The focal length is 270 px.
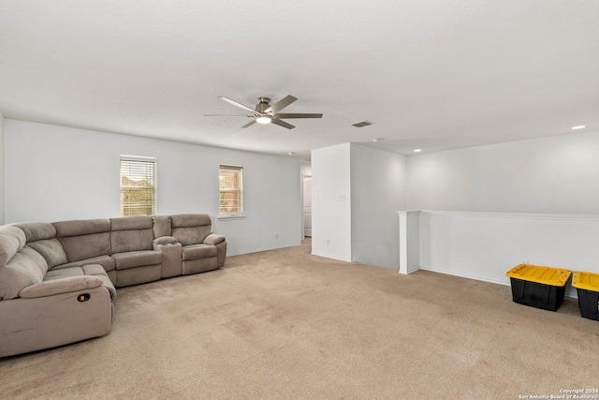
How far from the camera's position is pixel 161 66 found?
2.35 meters

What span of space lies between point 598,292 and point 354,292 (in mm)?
2531

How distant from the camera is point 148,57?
7.22ft

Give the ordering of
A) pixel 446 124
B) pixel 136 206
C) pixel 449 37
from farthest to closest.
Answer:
pixel 136 206
pixel 446 124
pixel 449 37

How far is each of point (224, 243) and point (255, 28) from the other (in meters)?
3.94

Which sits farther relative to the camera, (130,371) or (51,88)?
(51,88)

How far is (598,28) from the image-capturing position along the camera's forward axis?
1840 millimetres

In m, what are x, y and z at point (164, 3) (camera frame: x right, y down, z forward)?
(-0.81, -1.17, 1.59)

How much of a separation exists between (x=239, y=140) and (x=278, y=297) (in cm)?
308

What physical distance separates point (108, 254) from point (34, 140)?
203 cm

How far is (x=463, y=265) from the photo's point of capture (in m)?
4.46

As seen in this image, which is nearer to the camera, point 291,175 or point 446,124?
point 446,124

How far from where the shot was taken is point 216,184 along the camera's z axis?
19.6ft

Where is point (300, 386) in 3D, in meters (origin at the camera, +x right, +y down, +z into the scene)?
(0.01, 1.28, 1.83)

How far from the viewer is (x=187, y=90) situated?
2.86 metres

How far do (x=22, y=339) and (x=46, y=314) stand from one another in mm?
220

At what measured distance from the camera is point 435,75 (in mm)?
2549

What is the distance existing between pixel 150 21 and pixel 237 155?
181 inches

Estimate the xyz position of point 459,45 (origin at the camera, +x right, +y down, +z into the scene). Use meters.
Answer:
(1.22, -1.18, 2.04)

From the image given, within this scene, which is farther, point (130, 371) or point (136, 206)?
point (136, 206)

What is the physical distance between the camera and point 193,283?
4152mm

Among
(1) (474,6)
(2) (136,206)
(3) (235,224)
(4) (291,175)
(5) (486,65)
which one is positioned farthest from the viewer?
(4) (291,175)

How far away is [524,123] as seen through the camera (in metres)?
4.18
